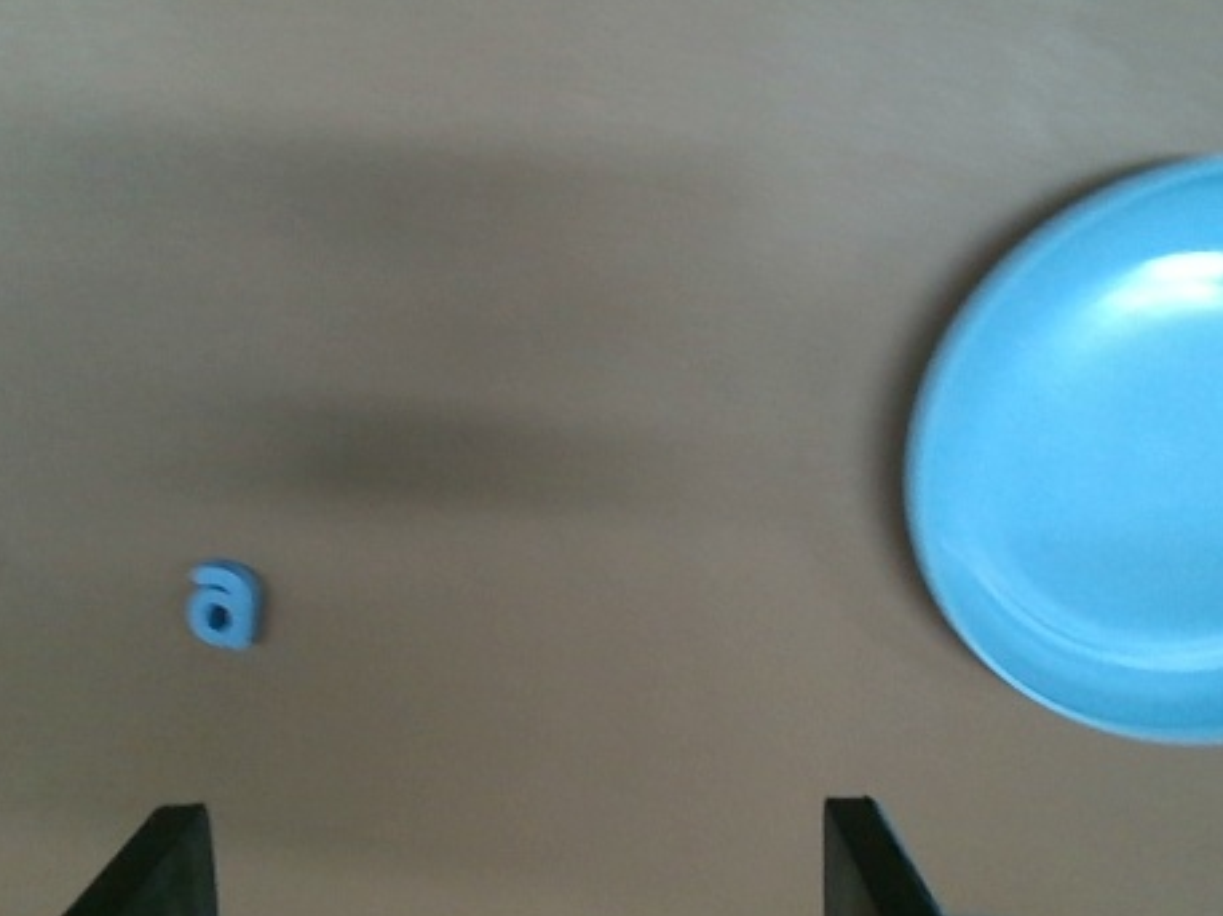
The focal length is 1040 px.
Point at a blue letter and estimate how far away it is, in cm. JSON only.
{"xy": [223, 609], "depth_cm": 40.2}
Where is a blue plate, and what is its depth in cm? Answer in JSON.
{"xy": [1176, 467], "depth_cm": 35.0}
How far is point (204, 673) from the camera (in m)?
0.41
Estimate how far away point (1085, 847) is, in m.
0.40
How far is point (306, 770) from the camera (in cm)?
42.1
